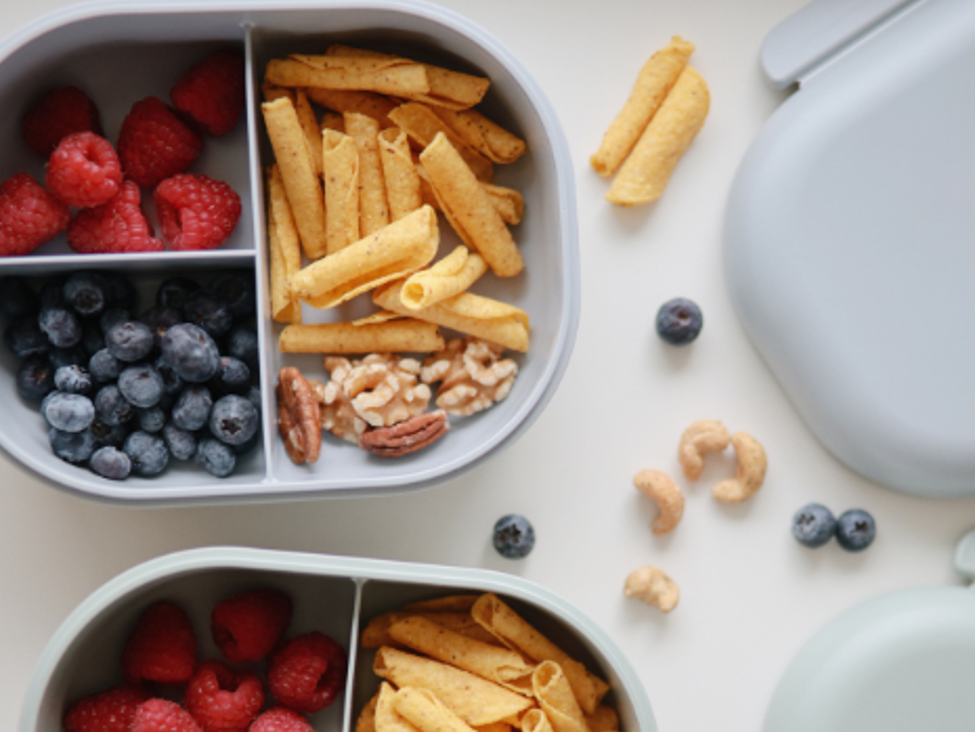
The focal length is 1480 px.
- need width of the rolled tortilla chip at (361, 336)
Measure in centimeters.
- Approx. 1.0 centimeters
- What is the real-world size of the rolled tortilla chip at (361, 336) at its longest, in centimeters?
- Approx. 5.1 centimeters
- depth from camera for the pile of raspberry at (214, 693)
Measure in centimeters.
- Approx. 45.1 centimeters
